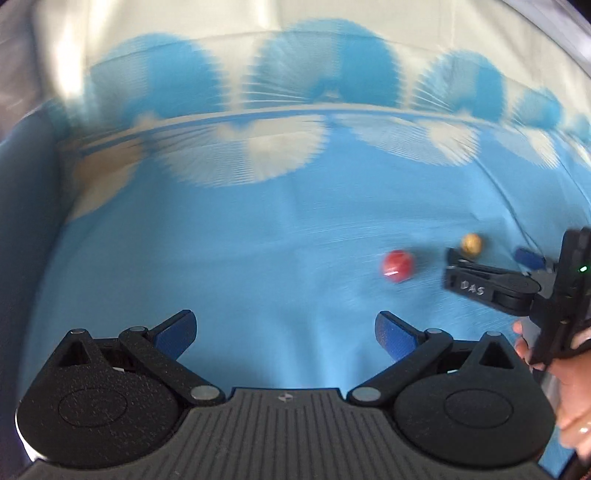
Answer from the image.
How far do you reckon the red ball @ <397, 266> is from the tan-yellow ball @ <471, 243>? approximately 103 mm
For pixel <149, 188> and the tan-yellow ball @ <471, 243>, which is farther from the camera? pixel <149, 188>
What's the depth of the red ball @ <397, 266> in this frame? approximately 236 mm
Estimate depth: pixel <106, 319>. approximately 226 mm
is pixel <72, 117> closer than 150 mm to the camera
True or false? false
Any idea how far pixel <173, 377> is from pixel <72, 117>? approximately 481 mm
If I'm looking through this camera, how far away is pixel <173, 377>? approximately 66 mm
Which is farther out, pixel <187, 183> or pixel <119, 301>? pixel <187, 183>
